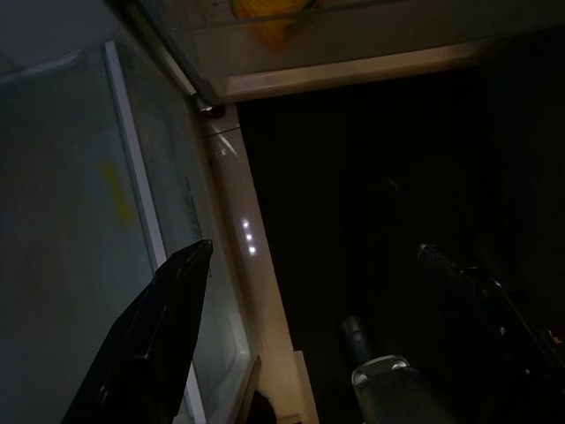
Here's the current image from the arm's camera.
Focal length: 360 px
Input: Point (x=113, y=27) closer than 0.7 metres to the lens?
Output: yes
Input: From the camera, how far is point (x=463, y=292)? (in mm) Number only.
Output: 85
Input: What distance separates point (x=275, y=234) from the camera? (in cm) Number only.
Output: 72.8
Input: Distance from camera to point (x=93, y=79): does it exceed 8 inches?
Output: yes
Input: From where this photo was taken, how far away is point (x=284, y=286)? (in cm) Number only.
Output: 71.7
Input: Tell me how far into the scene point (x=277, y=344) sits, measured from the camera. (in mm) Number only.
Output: 706
